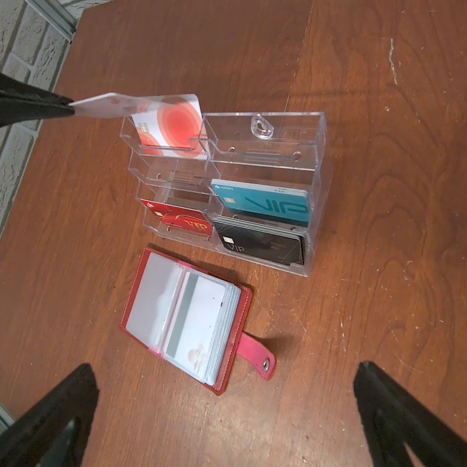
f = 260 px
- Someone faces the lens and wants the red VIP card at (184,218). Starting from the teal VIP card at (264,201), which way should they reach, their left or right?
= right
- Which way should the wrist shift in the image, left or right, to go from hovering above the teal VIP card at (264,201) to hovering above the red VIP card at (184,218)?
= left
